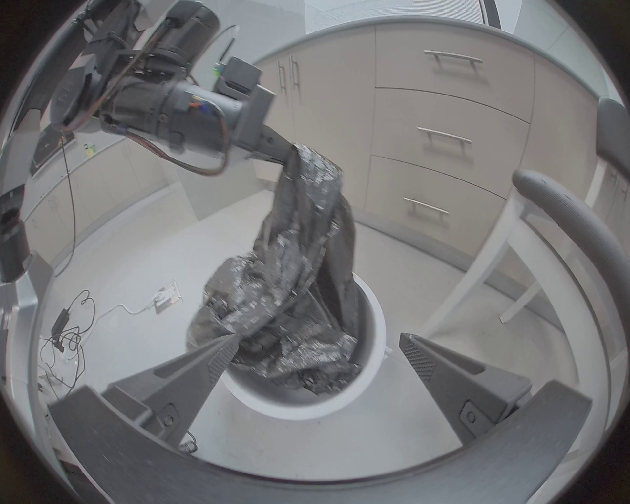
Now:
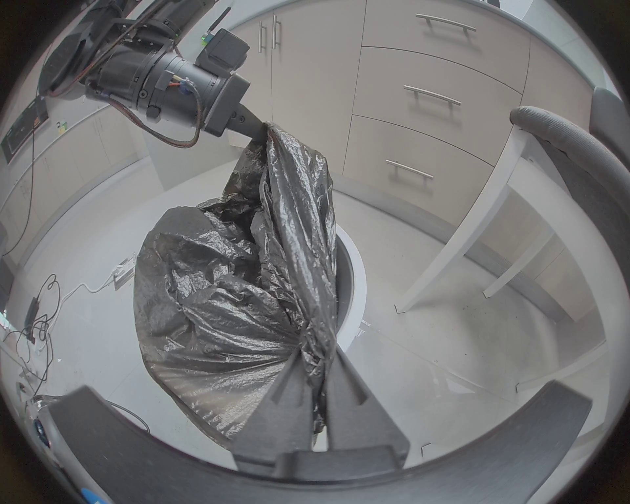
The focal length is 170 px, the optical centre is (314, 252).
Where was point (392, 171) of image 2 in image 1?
[410, 207]
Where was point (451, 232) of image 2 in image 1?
[469, 261]
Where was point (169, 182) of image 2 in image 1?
[202, 214]
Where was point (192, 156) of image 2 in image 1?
[221, 186]
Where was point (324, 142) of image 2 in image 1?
[346, 180]
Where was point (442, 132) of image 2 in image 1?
[456, 169]
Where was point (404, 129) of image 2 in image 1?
[420, 168]
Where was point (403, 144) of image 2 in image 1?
[420, 182]
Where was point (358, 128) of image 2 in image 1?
[377, 168]
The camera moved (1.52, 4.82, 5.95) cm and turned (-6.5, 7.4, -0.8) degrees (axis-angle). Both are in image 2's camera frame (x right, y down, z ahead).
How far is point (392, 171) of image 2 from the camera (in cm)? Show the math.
Same point in image 1: (410, 207)
Lens distortion: too large to triangulate
Estimated depth: about 49.4 cm
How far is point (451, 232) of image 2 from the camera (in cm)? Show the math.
Same point in image 1: (469, 261)
Lens distortion: too large to triangulate
Estimated depth: about 51.1 cm
